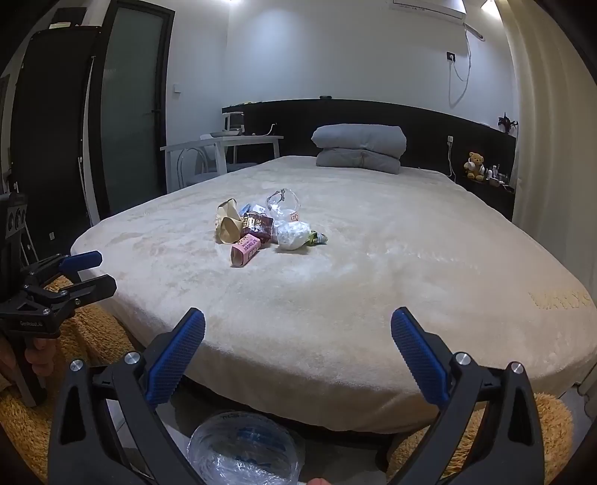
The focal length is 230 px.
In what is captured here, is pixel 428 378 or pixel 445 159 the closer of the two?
pixel 428 378

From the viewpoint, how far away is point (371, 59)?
4.898 feet

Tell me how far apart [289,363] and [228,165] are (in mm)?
2277

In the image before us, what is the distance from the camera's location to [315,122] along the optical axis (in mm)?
1895

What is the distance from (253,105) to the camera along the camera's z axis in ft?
6.516

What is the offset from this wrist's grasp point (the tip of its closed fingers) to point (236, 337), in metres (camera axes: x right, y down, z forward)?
(-0.076, 0.076, 0.137)

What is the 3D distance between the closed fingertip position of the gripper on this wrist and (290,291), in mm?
183

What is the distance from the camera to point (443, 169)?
168.0 cm

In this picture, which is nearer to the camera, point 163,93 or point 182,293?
point 182,293

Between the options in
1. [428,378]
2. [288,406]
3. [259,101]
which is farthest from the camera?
[259,101]

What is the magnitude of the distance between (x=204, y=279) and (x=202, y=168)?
1.817 meters

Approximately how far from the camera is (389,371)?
213 mm

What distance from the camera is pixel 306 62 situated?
1.676 metres

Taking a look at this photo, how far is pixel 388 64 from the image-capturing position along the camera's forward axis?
1.464m

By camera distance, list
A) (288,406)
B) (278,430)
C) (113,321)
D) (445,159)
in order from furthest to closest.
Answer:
(445,159) → (278,430) → (113,321) → (288,406)

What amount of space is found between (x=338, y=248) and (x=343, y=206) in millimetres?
250

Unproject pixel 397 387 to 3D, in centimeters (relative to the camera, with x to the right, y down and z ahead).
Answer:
(11.4, 15.6, 20.3)

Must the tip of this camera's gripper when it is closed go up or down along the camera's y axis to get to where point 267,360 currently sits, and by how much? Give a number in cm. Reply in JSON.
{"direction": "down", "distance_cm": 9.6}

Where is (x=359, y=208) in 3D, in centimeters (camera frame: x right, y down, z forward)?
(17.9, -11.1, 61.8)

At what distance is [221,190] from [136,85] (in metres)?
1.316

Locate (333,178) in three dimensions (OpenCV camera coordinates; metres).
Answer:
(0.178, -0.328, 1.047)

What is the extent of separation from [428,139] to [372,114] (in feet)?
1.818

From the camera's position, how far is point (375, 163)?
1467mm

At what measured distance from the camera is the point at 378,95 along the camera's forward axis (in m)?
1.635

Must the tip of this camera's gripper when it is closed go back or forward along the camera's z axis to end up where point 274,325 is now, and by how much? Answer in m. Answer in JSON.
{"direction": "forward", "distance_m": 0.143}

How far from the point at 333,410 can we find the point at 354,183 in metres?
0.898

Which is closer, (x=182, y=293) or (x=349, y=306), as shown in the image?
(x=349, y=306)
